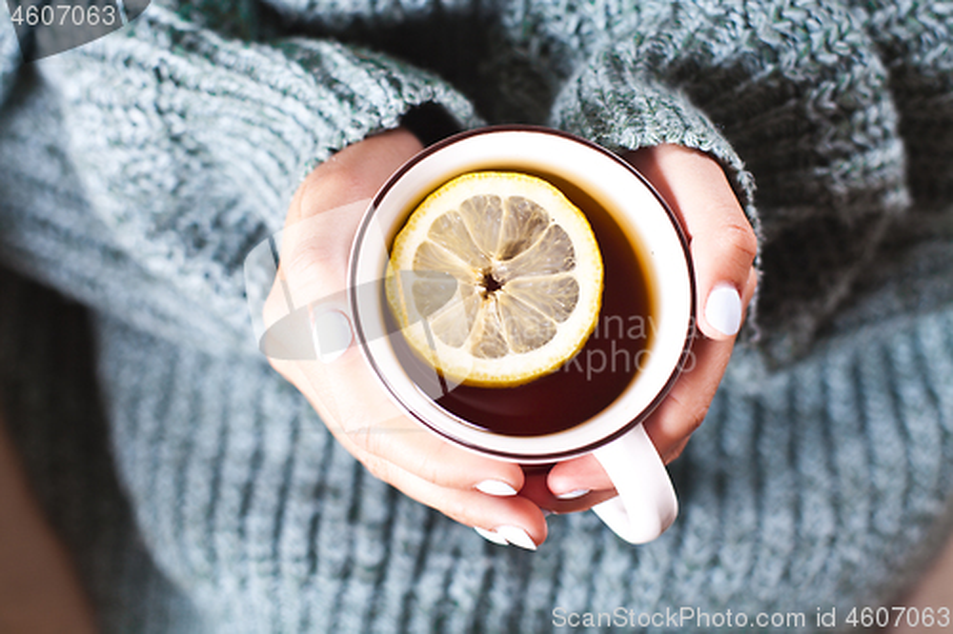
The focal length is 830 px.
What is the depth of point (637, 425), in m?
0.199
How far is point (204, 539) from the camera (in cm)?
31.3
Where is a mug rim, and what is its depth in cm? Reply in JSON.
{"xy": [469, 444], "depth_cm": 19.4}
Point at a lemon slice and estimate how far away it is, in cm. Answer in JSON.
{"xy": [496, 278], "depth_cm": 23.5}
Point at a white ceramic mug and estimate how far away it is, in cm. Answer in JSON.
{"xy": [662, 275], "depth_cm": 21.5}
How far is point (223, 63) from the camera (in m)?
0.259
